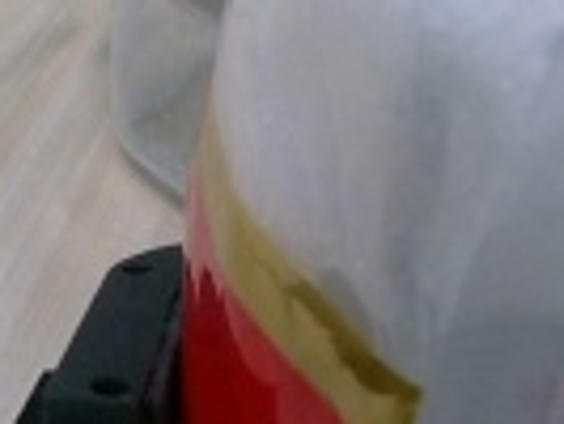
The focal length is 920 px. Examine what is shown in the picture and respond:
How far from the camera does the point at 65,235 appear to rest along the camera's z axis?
253 mm

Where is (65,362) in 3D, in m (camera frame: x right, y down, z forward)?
(-0.020, 0.014, 0.084)

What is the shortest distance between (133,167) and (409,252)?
209 millimetres

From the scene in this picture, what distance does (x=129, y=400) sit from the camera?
78 mm

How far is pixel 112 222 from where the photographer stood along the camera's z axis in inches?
10.18

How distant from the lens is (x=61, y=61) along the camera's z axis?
0.990ft

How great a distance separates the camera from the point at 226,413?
0.079 m

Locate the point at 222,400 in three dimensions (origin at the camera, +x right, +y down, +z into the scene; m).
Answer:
(-0.005, 0.017, 0.079)

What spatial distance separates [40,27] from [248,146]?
0.845 feet

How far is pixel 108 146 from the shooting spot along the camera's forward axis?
0.279 m

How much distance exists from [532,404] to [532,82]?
0.098 ft

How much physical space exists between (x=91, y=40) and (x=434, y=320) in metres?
0.257

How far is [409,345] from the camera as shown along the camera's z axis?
0.075 m

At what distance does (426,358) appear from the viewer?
2.95 inches

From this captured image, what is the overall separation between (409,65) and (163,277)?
0.045 m

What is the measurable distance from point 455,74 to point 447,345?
2.2 cm

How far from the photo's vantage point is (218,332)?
7.9 cm

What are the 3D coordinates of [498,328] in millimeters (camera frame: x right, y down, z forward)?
(18, 9, 73)
